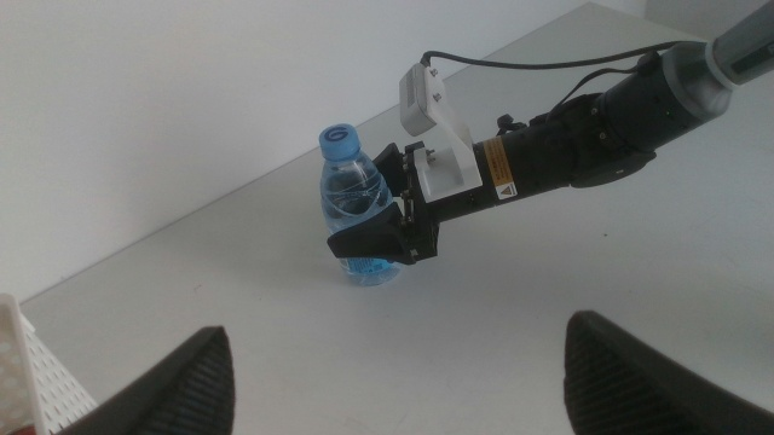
To bring the tool in line with the bottle near x=351, y=191, nudge it left.
